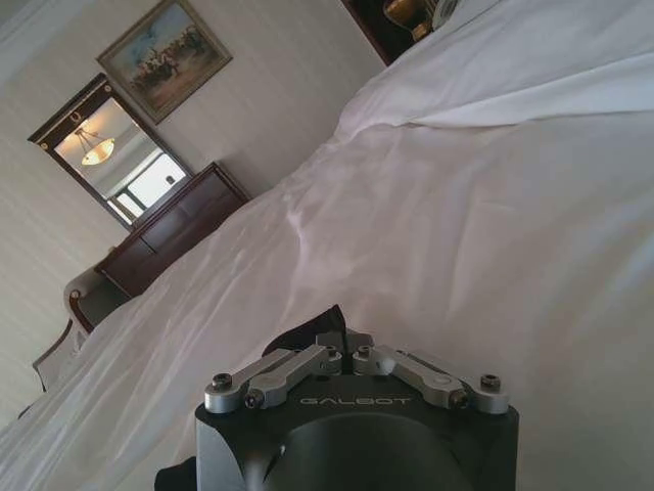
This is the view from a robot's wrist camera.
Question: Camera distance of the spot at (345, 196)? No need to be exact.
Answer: 52 centimetres

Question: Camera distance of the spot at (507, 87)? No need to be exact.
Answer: 35 centimetres

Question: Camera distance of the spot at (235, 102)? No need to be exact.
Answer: 310 centimetres

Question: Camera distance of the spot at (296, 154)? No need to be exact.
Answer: 327 centimetres

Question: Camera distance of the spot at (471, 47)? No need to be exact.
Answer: 48 centimetres

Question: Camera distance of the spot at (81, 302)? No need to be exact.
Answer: 260 centimetres

